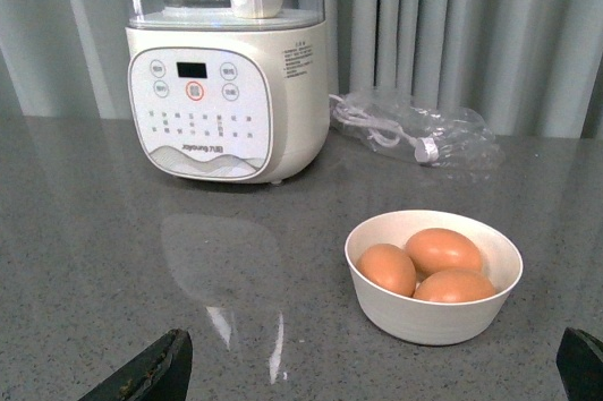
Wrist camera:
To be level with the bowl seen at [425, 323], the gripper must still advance 5.3 inches.
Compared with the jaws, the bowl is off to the right.
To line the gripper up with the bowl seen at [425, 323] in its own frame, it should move 1.9 inches to the right and 4.3 inches down.
